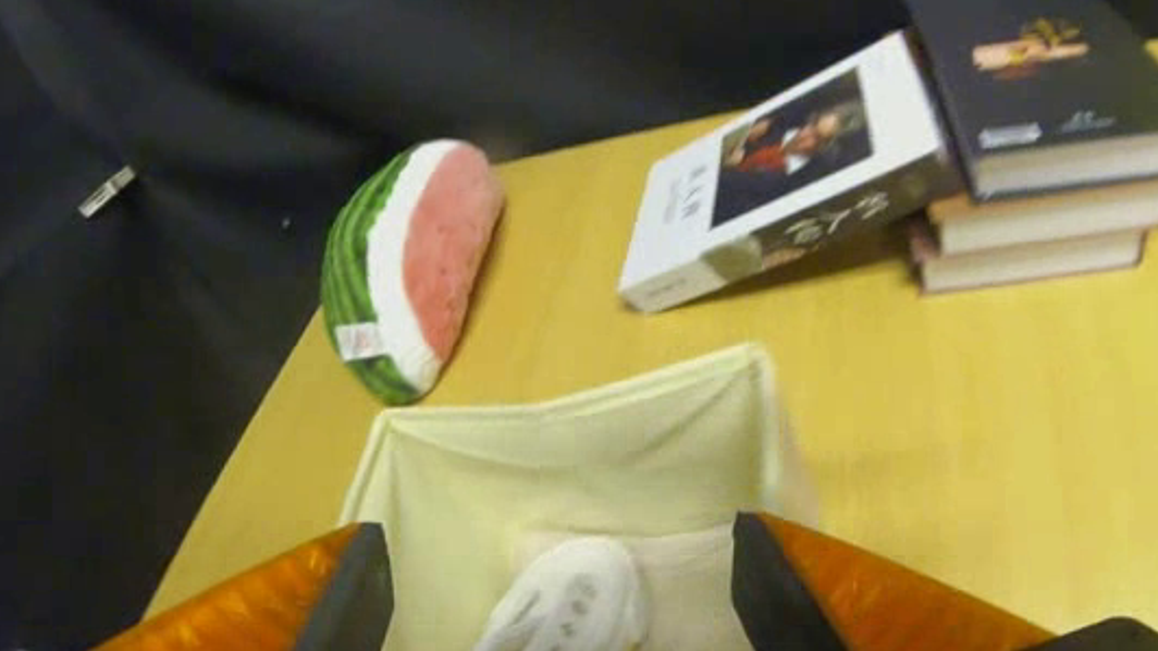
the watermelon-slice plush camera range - 57.8 centimetres
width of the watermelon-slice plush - 13.4 centimetres
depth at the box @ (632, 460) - 32.6 centimetres
